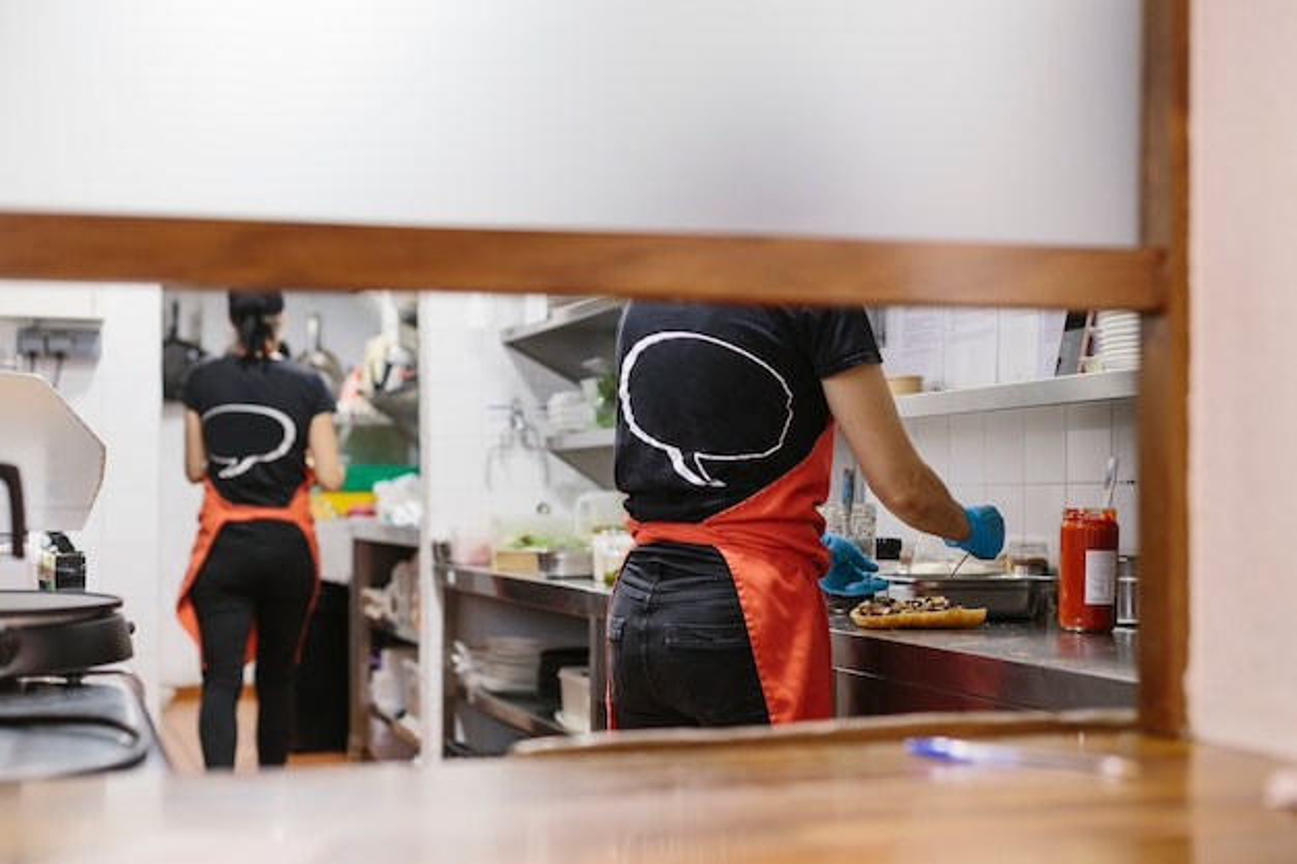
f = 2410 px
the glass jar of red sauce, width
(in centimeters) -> Around 7 cm.
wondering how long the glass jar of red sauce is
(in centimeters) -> Around 16 cm.
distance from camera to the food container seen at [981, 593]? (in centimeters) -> Around 335 cm.
